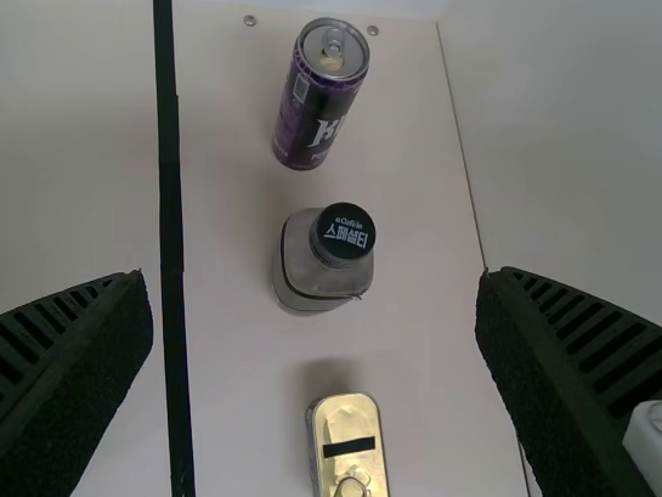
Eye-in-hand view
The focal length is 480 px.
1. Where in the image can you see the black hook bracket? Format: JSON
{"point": null}
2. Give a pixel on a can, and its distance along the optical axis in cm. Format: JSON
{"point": [311, 119], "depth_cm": 38.9}
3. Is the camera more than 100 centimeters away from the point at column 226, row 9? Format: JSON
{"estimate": false}
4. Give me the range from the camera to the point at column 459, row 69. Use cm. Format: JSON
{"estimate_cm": 53.5}
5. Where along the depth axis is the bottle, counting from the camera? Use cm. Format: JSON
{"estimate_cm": 32.1}
